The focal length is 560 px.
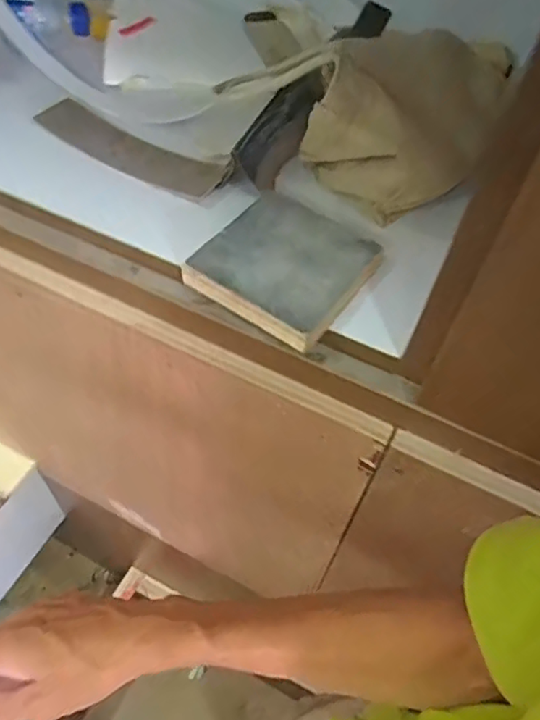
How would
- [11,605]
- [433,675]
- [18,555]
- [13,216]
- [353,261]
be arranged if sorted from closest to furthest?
[433,675]
[353,261]
[13,216]
[18,555]
[11,605]

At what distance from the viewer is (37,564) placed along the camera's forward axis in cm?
138.6

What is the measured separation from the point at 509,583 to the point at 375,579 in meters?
0.34

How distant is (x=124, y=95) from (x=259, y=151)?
0.20 m

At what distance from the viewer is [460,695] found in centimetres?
35.7

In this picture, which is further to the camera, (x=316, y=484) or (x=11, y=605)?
(x=11, y=605)

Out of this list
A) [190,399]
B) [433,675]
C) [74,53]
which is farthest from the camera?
[74,53]

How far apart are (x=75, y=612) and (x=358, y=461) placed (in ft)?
0.76

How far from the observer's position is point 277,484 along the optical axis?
581mm

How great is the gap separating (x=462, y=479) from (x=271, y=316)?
0.18 m

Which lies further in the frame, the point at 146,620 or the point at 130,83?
the point at 130,83

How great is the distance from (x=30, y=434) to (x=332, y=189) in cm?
57.4

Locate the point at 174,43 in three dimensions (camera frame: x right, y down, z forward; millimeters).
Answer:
(-102, -337, 600)

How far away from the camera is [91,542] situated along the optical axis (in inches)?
52.64

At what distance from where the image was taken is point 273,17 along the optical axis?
618 mm

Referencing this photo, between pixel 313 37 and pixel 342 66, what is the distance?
0.881 feet

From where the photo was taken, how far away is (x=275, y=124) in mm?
473

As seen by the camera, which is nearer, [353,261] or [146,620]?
[146,620]

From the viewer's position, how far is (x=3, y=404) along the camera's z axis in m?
0.77

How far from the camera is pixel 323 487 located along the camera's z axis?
1.734 ft

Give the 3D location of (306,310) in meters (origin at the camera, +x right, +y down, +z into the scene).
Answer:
(0.026, -0.035, 0.395)

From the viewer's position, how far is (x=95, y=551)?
1356 millimetres

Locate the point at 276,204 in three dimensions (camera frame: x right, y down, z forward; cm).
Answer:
(0.6, -12.6, 45.8)
